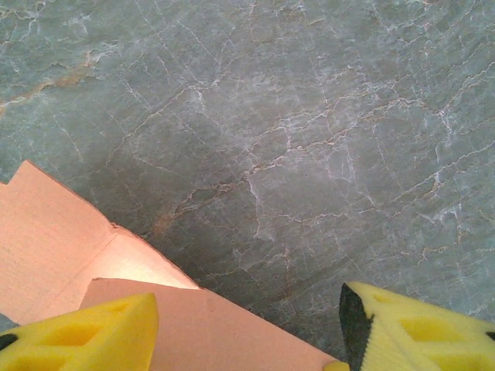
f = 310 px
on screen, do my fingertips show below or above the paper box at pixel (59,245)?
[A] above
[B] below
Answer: [B] below
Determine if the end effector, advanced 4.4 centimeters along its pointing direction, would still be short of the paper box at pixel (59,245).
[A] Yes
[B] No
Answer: [B] No
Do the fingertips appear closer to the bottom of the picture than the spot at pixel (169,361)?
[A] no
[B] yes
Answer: [A] no
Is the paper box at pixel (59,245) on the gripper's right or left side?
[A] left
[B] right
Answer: [A] left
